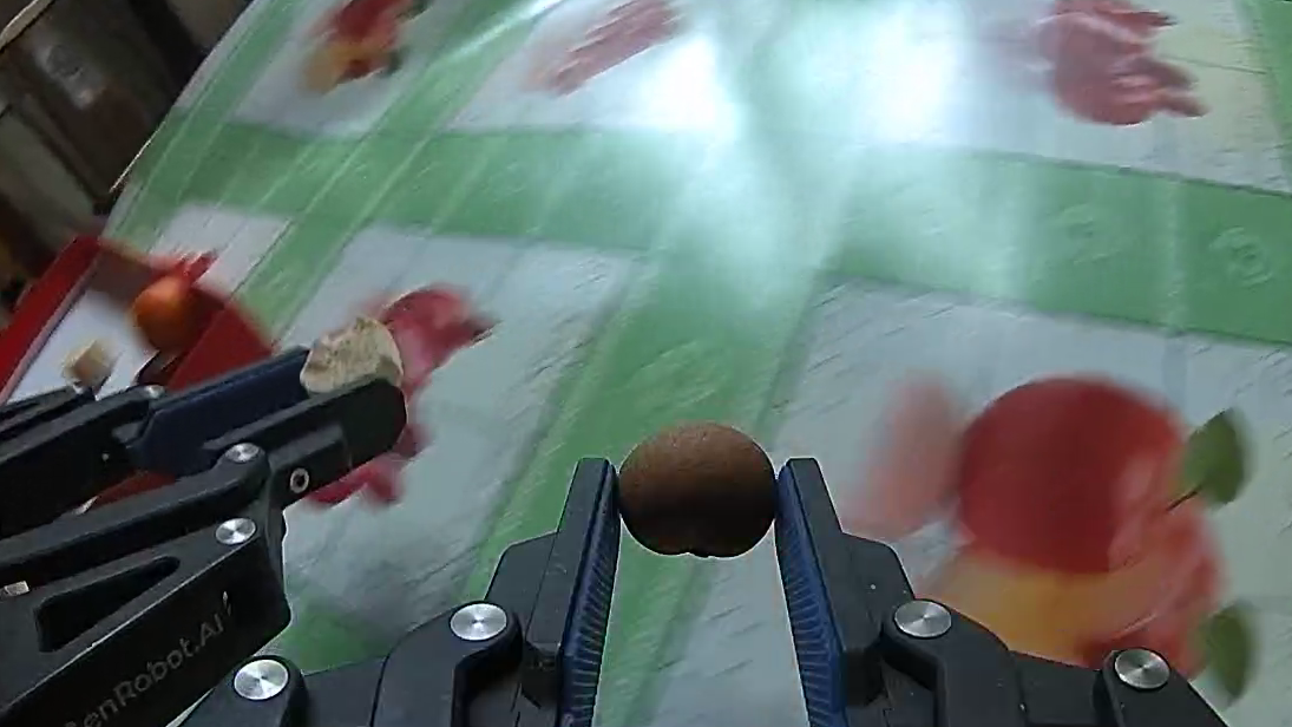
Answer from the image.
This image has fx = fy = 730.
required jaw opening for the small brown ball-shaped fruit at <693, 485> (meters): 0.025
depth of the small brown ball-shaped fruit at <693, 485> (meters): 0.112
